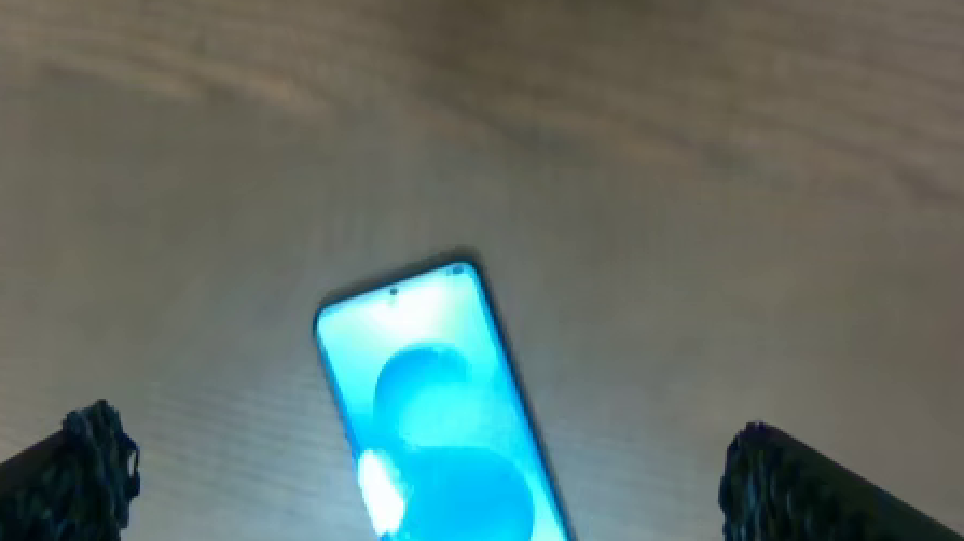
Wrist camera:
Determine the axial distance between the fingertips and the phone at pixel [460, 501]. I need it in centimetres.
14.1 cm
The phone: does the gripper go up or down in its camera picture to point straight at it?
down
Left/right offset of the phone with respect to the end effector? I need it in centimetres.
1.5 cm to the right
